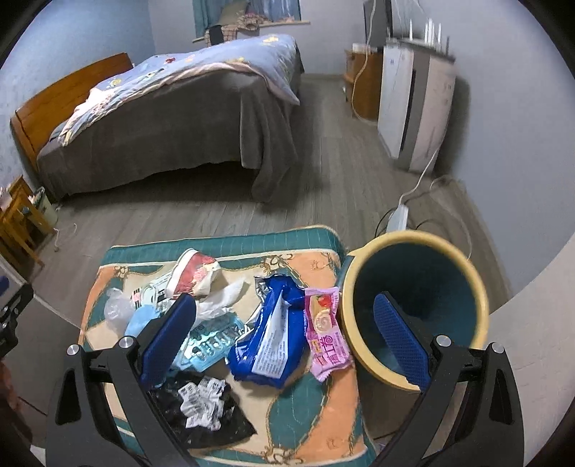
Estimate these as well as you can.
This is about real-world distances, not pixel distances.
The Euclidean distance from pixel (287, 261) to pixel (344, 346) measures 16.4 cm.
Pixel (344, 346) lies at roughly 23.8 cm from the camera.
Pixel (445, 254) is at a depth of 31.5 cm.
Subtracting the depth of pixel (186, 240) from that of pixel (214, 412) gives -21.7 cm.
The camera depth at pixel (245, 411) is 21.4 cm.
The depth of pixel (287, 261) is 35.3 cm.
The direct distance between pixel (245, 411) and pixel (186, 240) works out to 32.1 cm.
